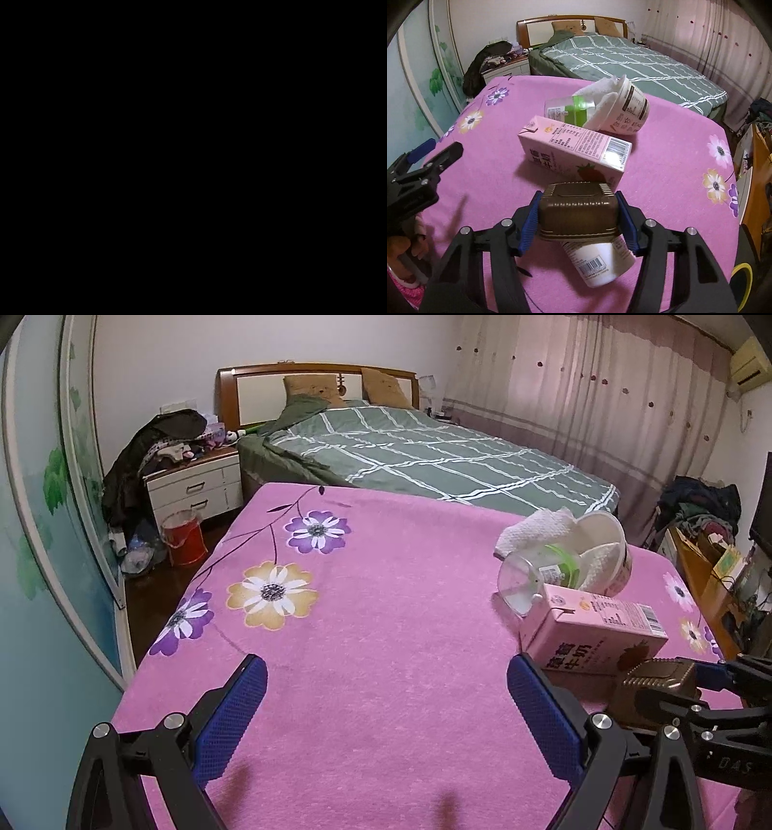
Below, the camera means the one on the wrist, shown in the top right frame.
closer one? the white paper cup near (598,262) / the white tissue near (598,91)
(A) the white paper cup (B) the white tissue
(A) the white paper cup
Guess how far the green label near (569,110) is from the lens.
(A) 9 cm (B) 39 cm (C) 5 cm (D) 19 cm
(D) 19 cm
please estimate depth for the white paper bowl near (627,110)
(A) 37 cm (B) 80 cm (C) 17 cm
(C) 17 cm
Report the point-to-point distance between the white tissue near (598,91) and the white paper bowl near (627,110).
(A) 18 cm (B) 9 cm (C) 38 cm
(B) 9 cm
